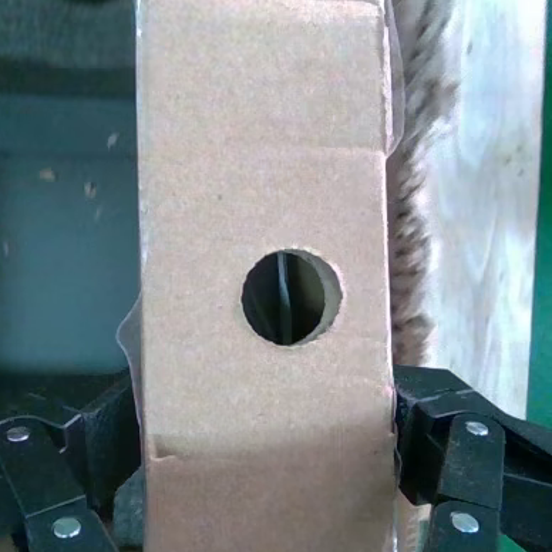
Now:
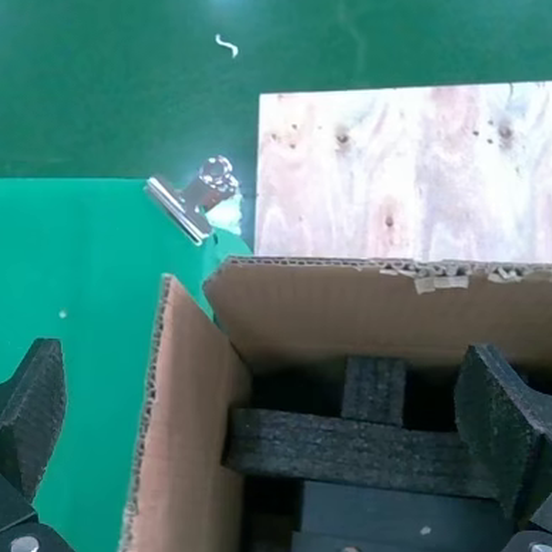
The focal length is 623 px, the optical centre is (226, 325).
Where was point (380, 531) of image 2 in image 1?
[68, 144]
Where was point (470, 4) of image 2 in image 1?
out of view
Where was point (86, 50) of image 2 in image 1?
out of view
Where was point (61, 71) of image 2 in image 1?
out of view
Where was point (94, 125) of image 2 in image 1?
out of view
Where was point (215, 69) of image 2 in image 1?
out of view
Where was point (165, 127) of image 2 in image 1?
out of view
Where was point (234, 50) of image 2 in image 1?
out of view
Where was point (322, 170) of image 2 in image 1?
out of view
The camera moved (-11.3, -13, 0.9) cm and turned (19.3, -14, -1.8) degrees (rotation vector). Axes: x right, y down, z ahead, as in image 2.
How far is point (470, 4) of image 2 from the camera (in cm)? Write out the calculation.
Match in image 1: out of view, so can't triangulate
Depth by eye ≈ 53.3 cm
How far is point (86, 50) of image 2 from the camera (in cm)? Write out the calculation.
Match in image 1: out of view, so can't triangulate
Depth by eye ≈ 58.1 cm
